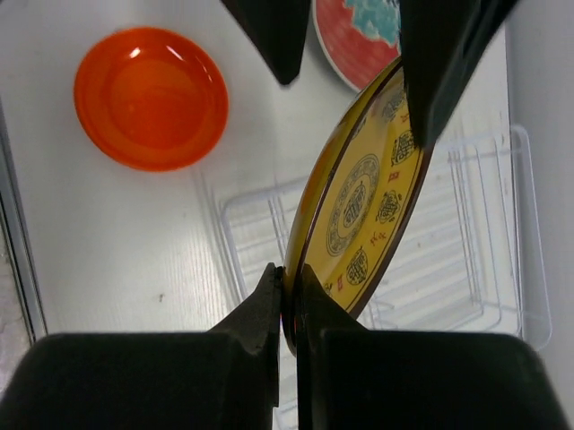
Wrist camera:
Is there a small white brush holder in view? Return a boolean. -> False
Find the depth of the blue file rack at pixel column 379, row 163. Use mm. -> I can't see the blue file rack here.
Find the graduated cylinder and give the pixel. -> The camera can't see the graduated cylinder from here.
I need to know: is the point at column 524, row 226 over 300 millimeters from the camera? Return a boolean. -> True
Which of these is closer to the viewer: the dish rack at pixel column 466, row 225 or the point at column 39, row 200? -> The point at column 39, row 200.
